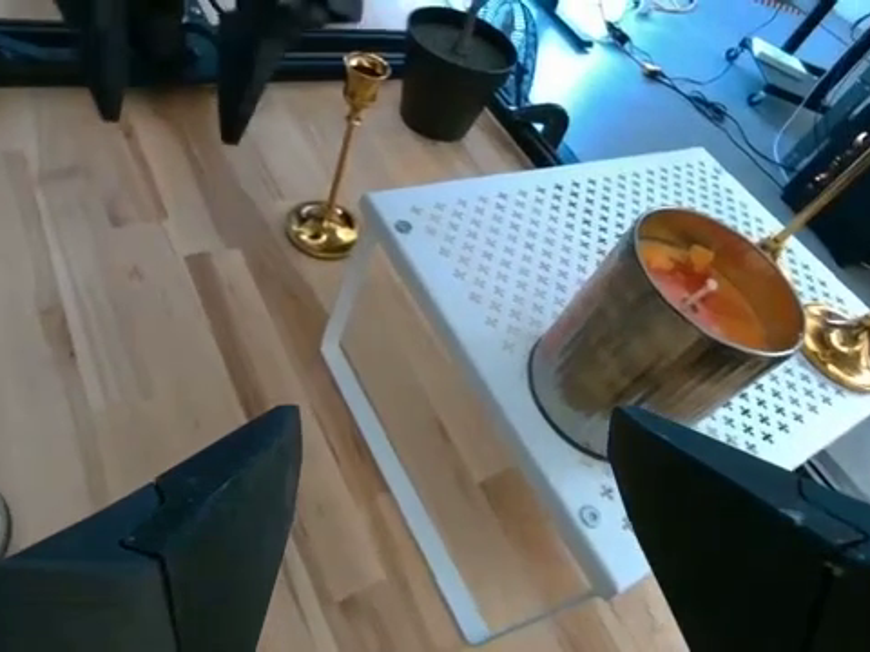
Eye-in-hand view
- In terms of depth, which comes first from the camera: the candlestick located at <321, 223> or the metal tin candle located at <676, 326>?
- the metal tin candle
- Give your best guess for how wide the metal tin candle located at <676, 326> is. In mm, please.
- 69 mm
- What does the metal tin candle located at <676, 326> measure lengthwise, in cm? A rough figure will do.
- 11 cm
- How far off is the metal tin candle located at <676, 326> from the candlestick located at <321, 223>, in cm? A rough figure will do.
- 36 cm
